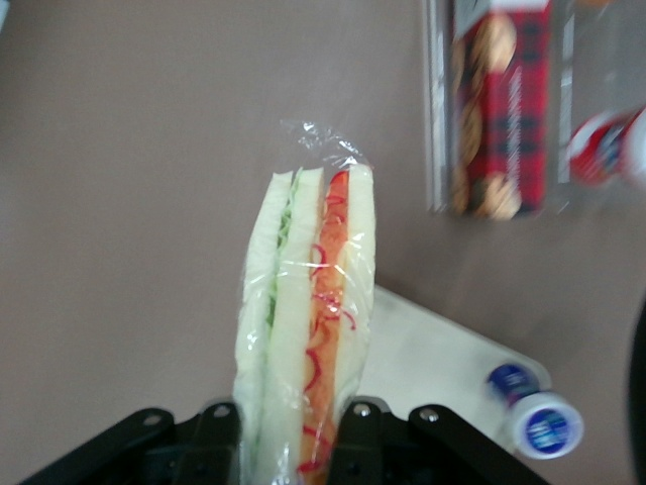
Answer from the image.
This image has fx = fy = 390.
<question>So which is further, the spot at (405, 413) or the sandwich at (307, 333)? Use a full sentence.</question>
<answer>Of the two, the spot at (405, 413) and the sandwich at (307, 333), the farther is the spot at (405, 413).</answer>
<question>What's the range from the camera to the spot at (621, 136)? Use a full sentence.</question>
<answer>The distance from the camera to the spot at (621, 136) is 24.4 cm.</answer>
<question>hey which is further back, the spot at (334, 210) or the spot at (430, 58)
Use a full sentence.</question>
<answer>Of the two, the spot at (334, 210) and the spot at (430, 58), the farther is the spot at (430, 58).</answer>
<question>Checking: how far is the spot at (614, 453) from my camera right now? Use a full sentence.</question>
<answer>From where the picture was taken, the spot at (614, 453) is about 43.1 cm away.</answer>
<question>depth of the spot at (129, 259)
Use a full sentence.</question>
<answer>The distance from the camera to the spot at (129, 259) is 41.5 cm.</answer>
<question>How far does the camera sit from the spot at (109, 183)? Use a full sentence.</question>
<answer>Measured from the camera, the spot at (109, 183) is 40.2 cm away.</answer>
